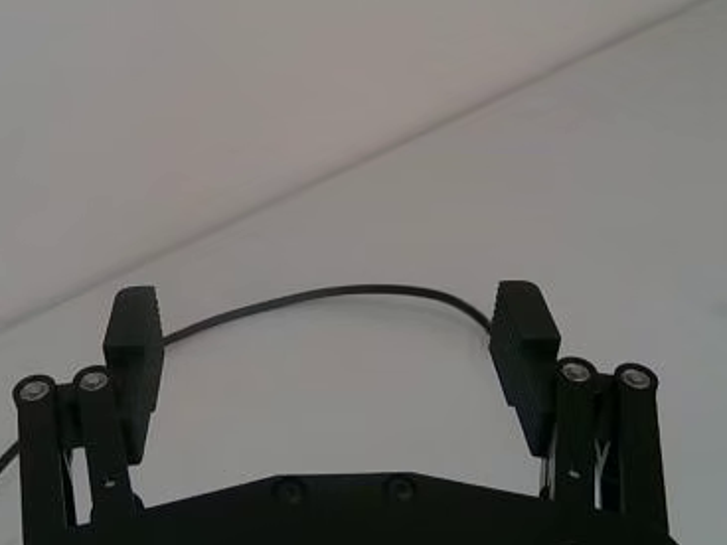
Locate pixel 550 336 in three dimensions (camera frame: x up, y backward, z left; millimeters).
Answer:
(-13, -160, -37)

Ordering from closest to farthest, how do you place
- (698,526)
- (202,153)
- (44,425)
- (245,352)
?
(44,425), (698,526), (245,352), (202,153)

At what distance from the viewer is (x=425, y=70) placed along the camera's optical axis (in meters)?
0.57

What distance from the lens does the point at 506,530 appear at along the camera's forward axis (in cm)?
11.0

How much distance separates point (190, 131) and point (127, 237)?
78mm

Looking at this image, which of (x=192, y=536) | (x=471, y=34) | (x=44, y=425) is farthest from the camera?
(x=471, y=34)

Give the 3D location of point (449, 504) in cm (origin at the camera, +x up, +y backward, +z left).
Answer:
(-3.3, -11.3, -1.2)

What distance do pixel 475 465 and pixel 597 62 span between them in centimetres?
42.1

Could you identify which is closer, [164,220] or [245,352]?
[245,352]

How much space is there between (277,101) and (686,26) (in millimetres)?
372

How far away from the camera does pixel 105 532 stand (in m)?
0.11

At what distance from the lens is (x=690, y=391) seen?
0.32 metres

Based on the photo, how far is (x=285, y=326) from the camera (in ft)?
1.36

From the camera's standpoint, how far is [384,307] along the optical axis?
41.1 centimetres

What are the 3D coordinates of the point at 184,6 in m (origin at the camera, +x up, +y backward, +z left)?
(0.156, -0.443, 0.105)

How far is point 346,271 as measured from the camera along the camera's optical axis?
44.5 cm

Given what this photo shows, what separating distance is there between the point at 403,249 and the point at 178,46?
0.590 ft

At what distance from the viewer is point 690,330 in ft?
1.16

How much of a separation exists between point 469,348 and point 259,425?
10.4 centimetres

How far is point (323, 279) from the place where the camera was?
442 millimetres

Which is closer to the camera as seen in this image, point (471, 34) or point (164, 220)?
point (164, 220)

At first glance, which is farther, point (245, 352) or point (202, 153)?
point (202, 153)
